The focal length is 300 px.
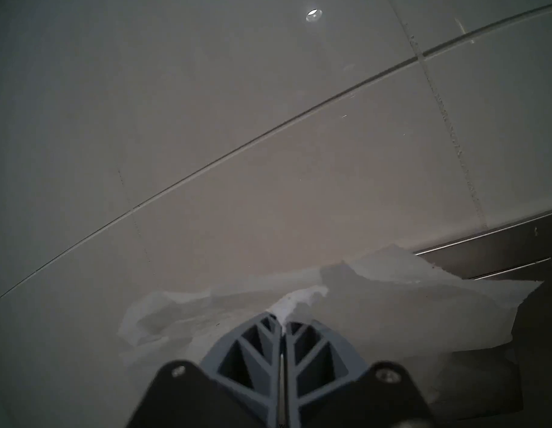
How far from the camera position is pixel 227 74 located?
0.797 feet

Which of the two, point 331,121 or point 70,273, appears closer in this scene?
point 331,121

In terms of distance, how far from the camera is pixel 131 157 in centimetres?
30.3

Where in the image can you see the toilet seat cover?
[382, 304]

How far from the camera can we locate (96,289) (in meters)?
0.362

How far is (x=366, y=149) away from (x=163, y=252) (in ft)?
0.718

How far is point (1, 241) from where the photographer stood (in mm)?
504

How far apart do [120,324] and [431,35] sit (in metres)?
0.427

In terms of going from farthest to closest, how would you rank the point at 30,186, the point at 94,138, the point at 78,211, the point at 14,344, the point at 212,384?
the point at 14,344, the point at 30,186, the point at 78,211, the point at 94,138, the point at 212,384

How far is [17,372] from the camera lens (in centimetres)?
59.7

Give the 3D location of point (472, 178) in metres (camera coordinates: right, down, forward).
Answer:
(0.124, -0.023, 0.175)

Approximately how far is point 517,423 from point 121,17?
0.517m

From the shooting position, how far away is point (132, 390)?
1.183 feet

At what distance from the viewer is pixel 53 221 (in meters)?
0.391

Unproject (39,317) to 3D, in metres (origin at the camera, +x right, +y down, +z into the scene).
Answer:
(-0.423, 0.180, 0.462)

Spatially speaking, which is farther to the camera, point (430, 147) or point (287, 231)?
point (287, 231)

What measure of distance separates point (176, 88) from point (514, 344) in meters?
0.337

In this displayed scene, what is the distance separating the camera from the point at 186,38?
0.257m
